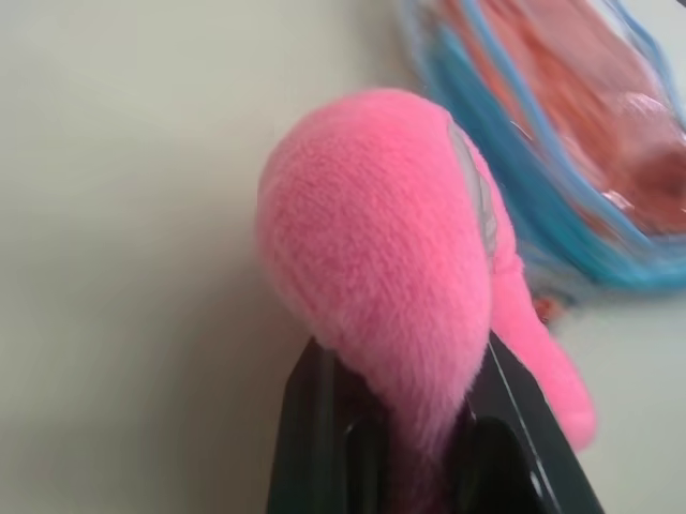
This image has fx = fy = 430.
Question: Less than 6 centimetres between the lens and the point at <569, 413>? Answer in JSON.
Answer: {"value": false}

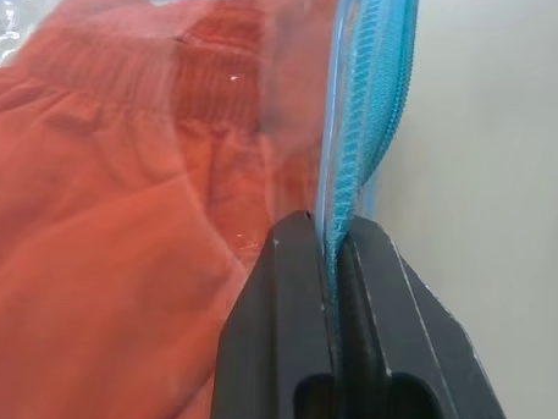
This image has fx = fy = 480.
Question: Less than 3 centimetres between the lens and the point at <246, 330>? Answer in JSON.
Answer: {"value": false}

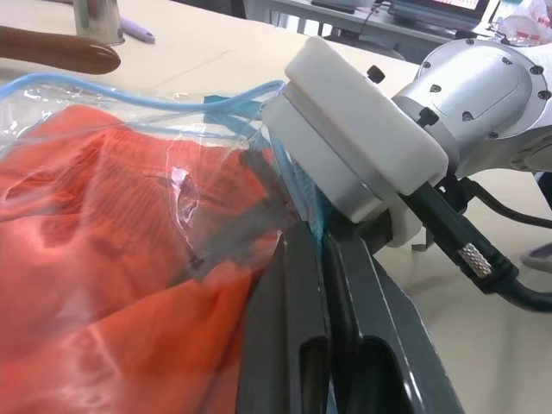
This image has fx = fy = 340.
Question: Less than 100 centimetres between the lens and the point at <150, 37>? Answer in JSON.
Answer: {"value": true}

